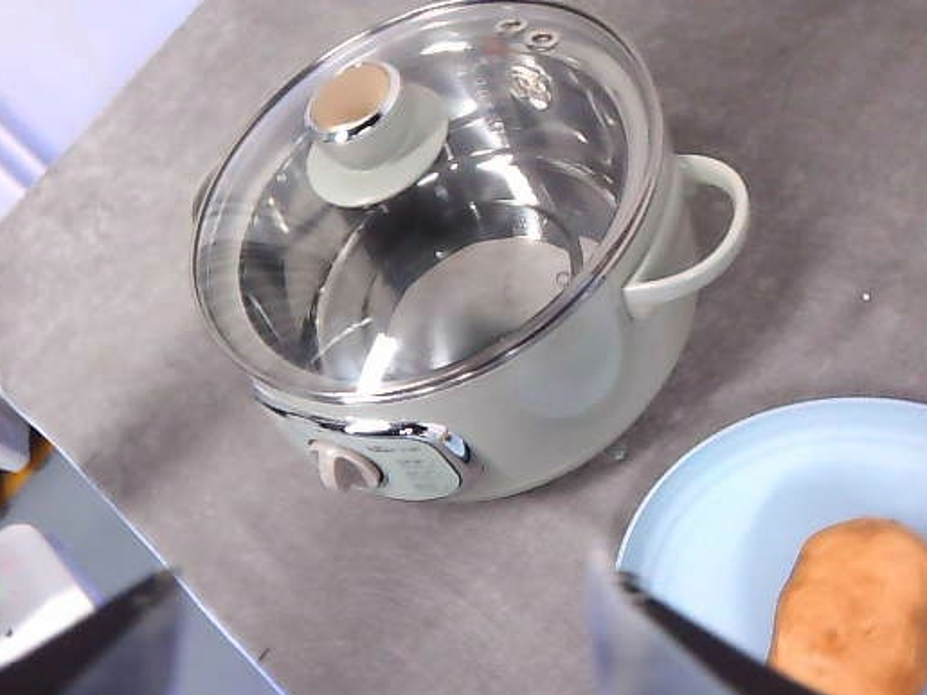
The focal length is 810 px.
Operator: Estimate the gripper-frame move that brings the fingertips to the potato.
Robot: Right 17.5cm, down 11.0cm, forward 14.2cm.
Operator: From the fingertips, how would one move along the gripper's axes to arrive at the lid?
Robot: Right 3.0cm, up 3.1cm, forward 39.5cm.
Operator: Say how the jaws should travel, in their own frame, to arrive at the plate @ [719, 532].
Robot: Right 15.8cm, down 11.4cm, forward 23.0cm.
